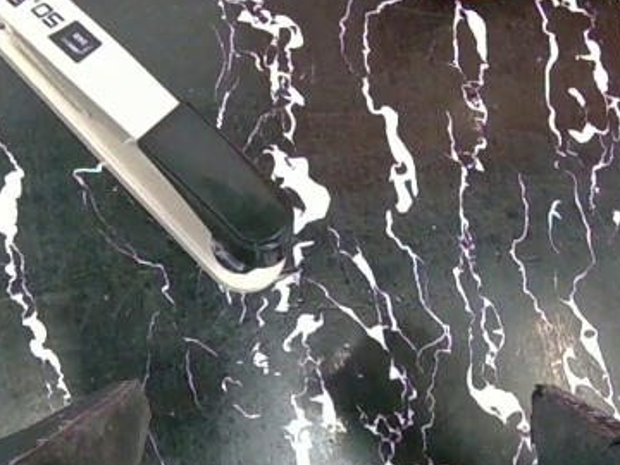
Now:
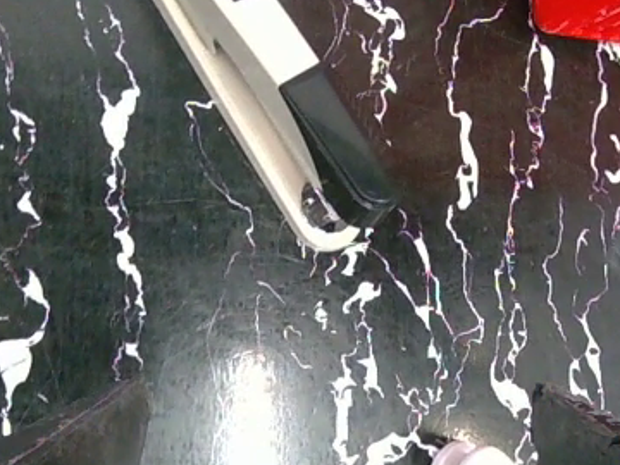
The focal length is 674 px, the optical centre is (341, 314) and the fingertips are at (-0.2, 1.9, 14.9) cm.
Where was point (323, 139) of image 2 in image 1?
[191, 187]
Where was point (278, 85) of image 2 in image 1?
[136, 140]
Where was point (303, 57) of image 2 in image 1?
[162, 103]
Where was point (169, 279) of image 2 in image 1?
[89, 356]
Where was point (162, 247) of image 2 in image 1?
[75, 324]
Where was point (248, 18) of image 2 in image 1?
[96, 75]
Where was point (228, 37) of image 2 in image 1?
[84, 99]
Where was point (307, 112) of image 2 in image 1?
[169, 162]
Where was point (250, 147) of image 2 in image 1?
[148, 202]
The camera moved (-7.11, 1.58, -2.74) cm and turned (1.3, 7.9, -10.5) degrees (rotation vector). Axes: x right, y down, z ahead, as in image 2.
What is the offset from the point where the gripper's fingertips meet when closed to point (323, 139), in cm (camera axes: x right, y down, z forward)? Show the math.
Same point in image 1: (191, 187)
Lens distortion: small
Without the rotation = (191, 187) rotated by (-1.3, -7.9, 10.5) degrees = (117, 163)
Shift in x = 117 - 323 = -206 px
Pixels from centre = 117 - 341 = -224 px
Depth = (focal length × move right - pixels from centre × move ahead) / shift = (674 × (-7.11) - (-224) × (-2.74)) / (-206) = (-4792.14 - 613.76) / (-206) = -5405.9 / (-206) = 26.2 cm
Right of the camera = (x - centre x) × depth / focal length = (323 - 341) × 26.2 / 674 = -0.7 cm
Down from the camera = (y - centre y) × depth / focal length = (139 - 314) × 26.2 / 674 = -6.8 cm
From the fingertips = (right, down, depth) - fingertips = (-0.7, -6.8, 26.2) - (-0.2, 1.9, 14.9) = (-0.5, -8.7, 11.3) cm
Would the fingertips close on that exact spot? no
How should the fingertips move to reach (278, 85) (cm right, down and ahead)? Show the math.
Same point in image 1: (136, 140)
Lens distortion: small
Without the rotation = (136, 140) rotated by (-1.3, -7.9, 10.5) degrees = (68, 103)
Shift in x = 68 - 278 = -210 px
Pixels from centre = 68 - 341 = -273 px
Depth = (focal length × move right - pixels from centre × move ahead) / shift = (674 × (-7.11) - (-273) × (-2.74)) / (-210) = (-4792.14 - 748.02) / (-210) = -5540.16 / (-210) = 26.4 cm
Right of the camera = (x - centre x) × depth / focal length = (278 - 341) × 26.4 / 674 = -2.5 cm
Down from the camera = (y - centre y) × depth / focal length = (85 - 314) × 26.4 / 674 = -9.0 cm
From the fingertips = (right, down, depth) - fingertips = (-2.5, -9.0, 26.4) - (-0.2, 1.9, 14.9) = (-2.3, -10.9, 11.5) cm
Would the fingertips close on that exact spot? no
